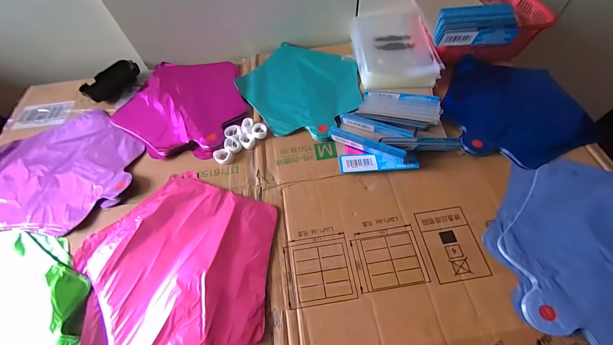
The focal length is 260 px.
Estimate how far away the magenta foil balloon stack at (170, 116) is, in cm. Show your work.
Edge pixels: (111, 116), (246, 115)
Physical size ≈ 24.8 cm
Apparent size = √((246 - 111)² + (116 - 115)²) = 135 px
Distance from the camera = focal length × physical size / apparent size = 260 × 24.8 / 135 = 47.8 cm
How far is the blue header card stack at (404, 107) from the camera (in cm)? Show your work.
Edge pixels: (363, 99), (440, 112)
Physical size ≈ 12.9 cm
Apparent size = √((440 - 363)² + (112 - 99)²) = 78 px
Distance from the camera = focal length × physical size / apparent size = 260 × 12.9 / 78 = 43.0 cm
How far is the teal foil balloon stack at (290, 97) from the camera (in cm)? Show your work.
Edge pixels: (236, 87), (359, 87)
Physical size ≈ 22.7 cm
Apparent size = 359 - 236 = 123 px
Distance from the camera = focal length × physical size / apparent size = 260 × 22.7 / 123 = 48.0 cm
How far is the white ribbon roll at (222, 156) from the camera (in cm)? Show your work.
Edge pixels: (212, 156), (234, 156)
Physical size ≈ 3.4 cm
Apparent size = 234 - 212 = 22 px
Distance from the camera = focal length × physical size / apparent size = 260 × 3.4 / 22 = 40.2 cm
